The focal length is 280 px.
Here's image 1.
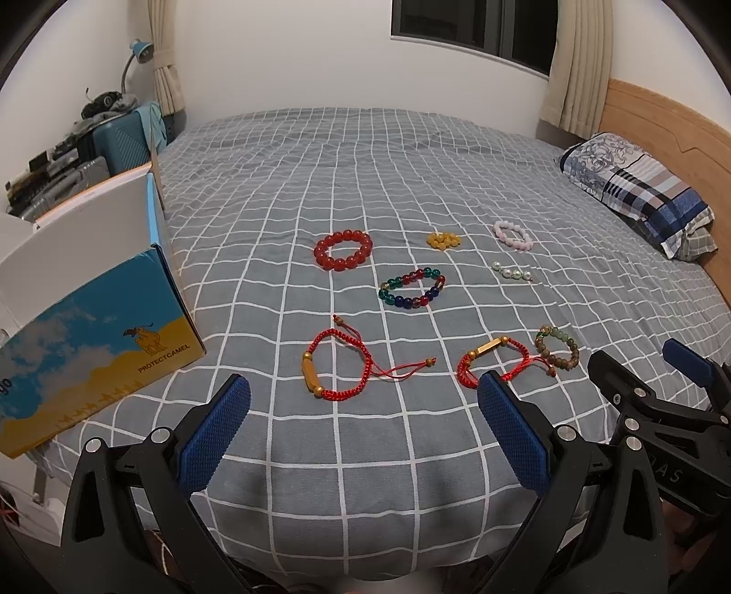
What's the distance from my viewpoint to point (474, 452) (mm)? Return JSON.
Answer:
{"value_mm": 164}
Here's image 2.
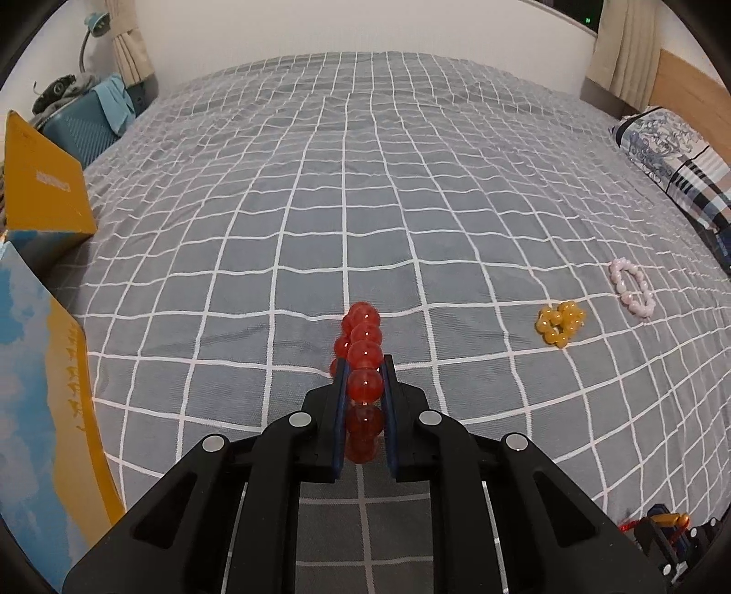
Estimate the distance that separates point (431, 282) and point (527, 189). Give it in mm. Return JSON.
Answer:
{"value_mm": 219}
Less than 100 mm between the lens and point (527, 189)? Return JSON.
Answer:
{"value": false}
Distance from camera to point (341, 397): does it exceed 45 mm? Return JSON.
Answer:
{"value": true}
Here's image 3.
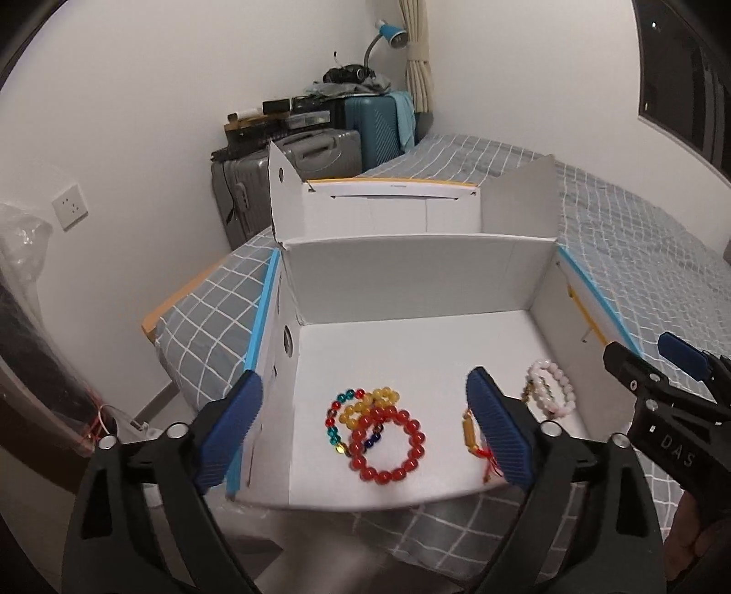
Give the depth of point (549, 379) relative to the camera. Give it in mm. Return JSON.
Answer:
{"value_mm": 280}
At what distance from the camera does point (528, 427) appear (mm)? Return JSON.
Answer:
{"value_mm": 69}
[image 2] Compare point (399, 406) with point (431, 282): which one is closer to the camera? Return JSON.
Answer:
{"value": "point (399, 406)"}
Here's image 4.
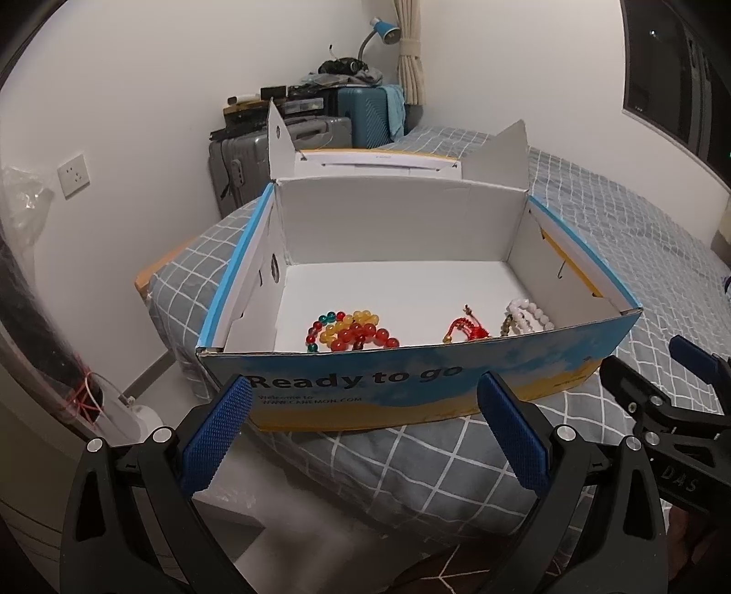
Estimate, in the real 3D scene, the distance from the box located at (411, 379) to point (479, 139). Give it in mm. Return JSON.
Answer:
{"value_mm": 1212}
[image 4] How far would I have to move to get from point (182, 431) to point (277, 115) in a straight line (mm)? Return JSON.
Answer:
{"value_mm": 384}
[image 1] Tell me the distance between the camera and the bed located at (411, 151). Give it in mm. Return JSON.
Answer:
{"value_mm": 781}
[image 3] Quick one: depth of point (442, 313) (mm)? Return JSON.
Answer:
{"value_mm": 355}
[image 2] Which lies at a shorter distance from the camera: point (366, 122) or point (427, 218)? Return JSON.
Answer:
{"value": "point (427, 218)"}
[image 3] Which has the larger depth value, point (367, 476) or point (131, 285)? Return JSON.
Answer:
{"value": "point (131, 285)"}
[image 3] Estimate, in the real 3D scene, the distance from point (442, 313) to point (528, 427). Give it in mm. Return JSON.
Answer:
{"value_mm": 291}
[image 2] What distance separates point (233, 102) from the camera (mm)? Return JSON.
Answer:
{"value_mm": 526}
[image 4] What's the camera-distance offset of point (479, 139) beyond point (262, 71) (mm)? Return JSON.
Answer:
{"value_mm": 303}
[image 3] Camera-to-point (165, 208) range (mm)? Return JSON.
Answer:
{"value_mm": 624}
